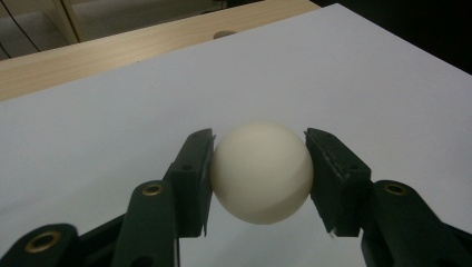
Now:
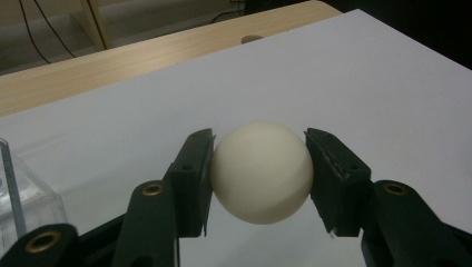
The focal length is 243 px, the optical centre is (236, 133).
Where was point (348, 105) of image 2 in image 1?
[329, 104]
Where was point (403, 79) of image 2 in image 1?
[386, 76]
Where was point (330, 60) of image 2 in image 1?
[309, 56]
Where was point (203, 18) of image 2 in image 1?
[185, 17]
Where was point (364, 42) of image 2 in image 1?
[345, 37]
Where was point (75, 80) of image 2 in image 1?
[17, 81]
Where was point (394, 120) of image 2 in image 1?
[378, 120]
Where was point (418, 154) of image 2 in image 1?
[403, 157]
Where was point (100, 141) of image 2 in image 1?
[37, 154]
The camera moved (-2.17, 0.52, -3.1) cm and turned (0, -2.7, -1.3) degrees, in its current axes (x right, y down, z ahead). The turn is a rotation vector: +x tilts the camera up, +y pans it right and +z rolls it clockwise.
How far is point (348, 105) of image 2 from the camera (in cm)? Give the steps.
In image 1: (329, 104)
Lens distortion: small
Corrected for the turn = (329, 104) rotated by (0, 2.7, 1.3) degrees = (343, 106)
Shift in x = 343 − 348 = -5 px, too small to triangulate
Estimated depth ≈ 30.6 cm
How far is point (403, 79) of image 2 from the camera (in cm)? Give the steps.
In image 1: (386, 76)
Lens distortion: small
Corrected for the turn = (386, 76) rotated by (0, 2.7, 1.3) degrees = (404, 78)
Shift in x = 404 − 403 = 1 px, too small to triangulate
Estimated depth ≈ 35.3 cm
